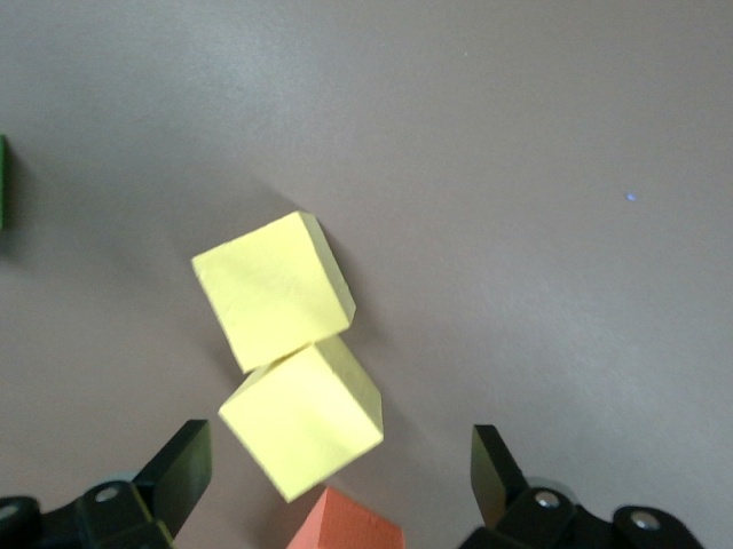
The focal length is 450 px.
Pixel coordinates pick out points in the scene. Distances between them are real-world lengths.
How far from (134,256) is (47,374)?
0.324ft

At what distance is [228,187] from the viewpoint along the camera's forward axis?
26.9cm

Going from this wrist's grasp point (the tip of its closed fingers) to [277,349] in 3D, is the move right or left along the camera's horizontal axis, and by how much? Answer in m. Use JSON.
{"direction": "left", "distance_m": 0.036}

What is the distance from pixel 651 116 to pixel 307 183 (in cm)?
20.8

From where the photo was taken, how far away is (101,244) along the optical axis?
27.4cm

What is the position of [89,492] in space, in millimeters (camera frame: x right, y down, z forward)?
(-67, 51, 105)

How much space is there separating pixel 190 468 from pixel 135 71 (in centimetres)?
23.7

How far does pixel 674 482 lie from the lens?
0.946 feet

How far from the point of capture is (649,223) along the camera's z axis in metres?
0.27

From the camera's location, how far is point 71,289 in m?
0.28

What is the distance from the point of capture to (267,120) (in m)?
0.26

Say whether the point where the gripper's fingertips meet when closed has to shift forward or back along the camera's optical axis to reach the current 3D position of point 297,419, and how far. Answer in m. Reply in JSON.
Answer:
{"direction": "forward", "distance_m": 0.055}

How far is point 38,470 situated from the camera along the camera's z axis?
0.29m

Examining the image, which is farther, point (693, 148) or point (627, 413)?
point (627, 413)

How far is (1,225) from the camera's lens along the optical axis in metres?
0.27

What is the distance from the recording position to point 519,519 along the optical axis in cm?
9.7

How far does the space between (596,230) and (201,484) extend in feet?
0.82

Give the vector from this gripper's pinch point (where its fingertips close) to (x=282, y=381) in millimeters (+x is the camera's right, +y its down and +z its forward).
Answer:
(-33, -12, 54)

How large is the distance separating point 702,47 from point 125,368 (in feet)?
1.31

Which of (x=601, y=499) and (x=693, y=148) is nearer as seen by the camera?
(x=693, y=148)

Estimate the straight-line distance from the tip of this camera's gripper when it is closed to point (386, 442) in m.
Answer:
0.13

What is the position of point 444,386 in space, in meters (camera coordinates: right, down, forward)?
(0.048, 0.068, 0.283)

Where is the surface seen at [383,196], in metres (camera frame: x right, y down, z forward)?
(0.008, -0.050, 0.269)

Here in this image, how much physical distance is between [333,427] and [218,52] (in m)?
0.22
